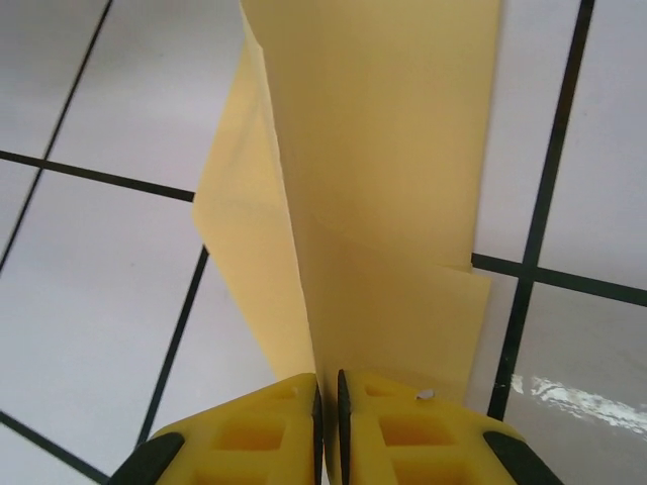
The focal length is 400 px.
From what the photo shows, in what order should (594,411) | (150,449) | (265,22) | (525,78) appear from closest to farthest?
1. (150,449)
2. (594,411)
3. (525,78)
4. (265,22)

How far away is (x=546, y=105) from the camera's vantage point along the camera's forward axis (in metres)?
0.11

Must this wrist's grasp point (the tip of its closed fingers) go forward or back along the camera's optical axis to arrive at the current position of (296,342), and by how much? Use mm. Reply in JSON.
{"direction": "forward", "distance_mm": 29}

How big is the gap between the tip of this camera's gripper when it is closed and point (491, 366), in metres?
0.04

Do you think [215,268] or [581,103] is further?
[215,268]

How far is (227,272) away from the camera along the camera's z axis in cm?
13.4

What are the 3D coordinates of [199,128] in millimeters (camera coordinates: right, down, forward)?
(-47, -45, 153)

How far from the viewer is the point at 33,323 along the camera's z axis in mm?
158

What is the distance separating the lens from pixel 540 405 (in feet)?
0.32

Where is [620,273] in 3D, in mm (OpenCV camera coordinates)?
(74, 7, 98)

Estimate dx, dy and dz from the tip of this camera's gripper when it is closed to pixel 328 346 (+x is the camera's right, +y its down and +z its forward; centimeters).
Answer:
(-0.1, -0.5, 2.3)

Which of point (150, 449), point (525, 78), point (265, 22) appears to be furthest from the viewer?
point (265, 22)

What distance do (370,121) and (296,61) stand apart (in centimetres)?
3.9

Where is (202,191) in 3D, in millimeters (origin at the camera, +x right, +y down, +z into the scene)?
(-44, -20, 146)

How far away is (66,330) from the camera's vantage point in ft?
0.50

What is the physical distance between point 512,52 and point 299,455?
125 mm

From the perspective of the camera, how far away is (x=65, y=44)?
0.19m

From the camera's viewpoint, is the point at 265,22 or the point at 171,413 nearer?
the point at 171,413

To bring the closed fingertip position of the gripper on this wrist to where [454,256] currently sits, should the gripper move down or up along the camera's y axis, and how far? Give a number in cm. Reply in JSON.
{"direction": "up", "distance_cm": 3.2}

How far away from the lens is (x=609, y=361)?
0.10m

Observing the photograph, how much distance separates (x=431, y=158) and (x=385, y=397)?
73mm

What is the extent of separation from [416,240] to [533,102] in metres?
0.05

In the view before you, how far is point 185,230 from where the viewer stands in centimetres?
14.4

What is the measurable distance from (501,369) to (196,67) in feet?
0.51

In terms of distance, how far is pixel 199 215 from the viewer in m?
0.14

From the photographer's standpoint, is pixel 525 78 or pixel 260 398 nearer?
pixel 260 398
